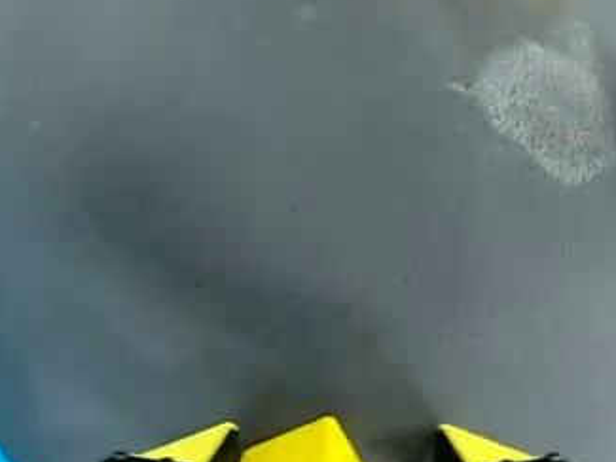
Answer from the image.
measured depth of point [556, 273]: 0.096 m
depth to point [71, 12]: 0.103 m
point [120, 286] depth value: 0.102 m
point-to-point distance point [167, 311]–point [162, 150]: 0.043 m
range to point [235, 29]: 0.101 m
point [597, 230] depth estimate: 0.096 m
